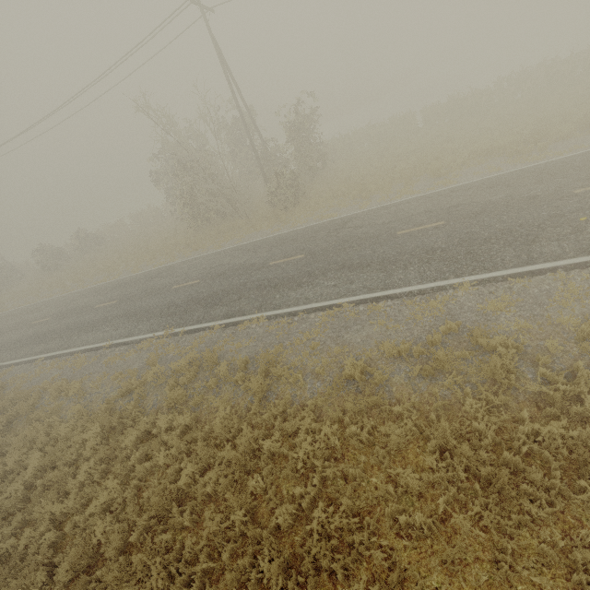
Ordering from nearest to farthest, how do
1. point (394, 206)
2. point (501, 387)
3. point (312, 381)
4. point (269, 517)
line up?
point (269, 517), point (501, 387), point (312, 381), point (394, 206)

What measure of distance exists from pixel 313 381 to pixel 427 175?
46.7 feet

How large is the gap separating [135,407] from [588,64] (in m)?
33.1

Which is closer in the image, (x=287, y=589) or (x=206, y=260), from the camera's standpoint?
(x=287, y=589)

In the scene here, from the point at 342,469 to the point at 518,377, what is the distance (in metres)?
4.25

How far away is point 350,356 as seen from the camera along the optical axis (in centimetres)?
771

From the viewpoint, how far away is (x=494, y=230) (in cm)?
1009

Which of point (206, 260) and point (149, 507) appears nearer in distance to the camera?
point (149, 507)

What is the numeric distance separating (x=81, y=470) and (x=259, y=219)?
1589cm

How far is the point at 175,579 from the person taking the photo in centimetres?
534

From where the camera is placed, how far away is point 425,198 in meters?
13.9

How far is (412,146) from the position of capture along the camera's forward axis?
2050cm

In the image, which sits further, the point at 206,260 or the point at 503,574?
the point at 206,260

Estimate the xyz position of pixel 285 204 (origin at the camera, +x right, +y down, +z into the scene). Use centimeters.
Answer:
(-70, -656, 2130)

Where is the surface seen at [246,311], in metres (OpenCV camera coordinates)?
(-1.93, 0.64, 11.74)

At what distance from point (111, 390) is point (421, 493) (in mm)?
10817

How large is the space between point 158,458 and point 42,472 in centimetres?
474

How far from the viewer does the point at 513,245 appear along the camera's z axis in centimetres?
923

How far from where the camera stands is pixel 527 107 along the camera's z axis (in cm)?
1922

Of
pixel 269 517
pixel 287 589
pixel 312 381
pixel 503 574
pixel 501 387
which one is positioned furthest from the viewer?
pixel 312 381

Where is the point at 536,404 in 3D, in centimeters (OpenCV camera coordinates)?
(484, 218, 589)
